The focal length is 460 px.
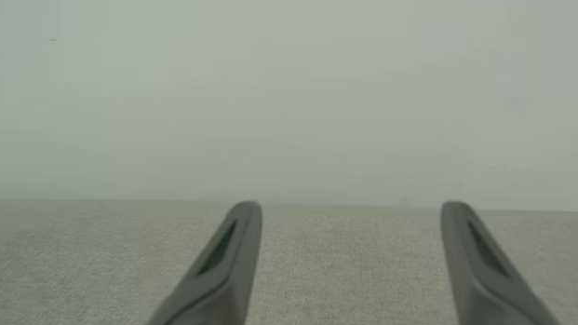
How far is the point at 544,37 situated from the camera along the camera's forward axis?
554 millimetres

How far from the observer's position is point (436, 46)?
589 millimetres

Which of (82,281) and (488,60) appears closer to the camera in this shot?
(82,281)

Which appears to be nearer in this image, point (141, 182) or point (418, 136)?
point (418, 136)

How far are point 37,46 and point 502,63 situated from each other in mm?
662

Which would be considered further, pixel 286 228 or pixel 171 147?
pixel 171 147

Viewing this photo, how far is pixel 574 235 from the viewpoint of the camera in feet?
1.314

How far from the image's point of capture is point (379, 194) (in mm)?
686

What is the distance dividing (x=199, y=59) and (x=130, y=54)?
0.337 ft

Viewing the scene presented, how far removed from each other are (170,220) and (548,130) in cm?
50.1

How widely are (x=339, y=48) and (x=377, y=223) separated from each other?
0.899 feet

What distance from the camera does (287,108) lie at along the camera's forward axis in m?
0.669

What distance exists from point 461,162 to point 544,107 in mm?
132

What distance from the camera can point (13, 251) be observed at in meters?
0.449

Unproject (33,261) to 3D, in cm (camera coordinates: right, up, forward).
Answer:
(-22.7, -8.9, 42.8)

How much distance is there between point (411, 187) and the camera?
2.196 feet

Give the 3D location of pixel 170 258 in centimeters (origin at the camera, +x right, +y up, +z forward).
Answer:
(-10.3, -8.4, 41.1)

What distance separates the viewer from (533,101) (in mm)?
585

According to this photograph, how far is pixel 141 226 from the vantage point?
0.478m

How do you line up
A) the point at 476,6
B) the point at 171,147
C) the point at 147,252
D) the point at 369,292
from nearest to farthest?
the point at 369,292, the point at 147,252, the point at 476,6, the point at 171,147

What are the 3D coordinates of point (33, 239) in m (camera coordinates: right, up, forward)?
(-0.246, -0.076, 0.468)

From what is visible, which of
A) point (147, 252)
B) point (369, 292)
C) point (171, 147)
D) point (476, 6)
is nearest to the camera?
point (369, 292)

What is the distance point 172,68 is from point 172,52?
0.022 m
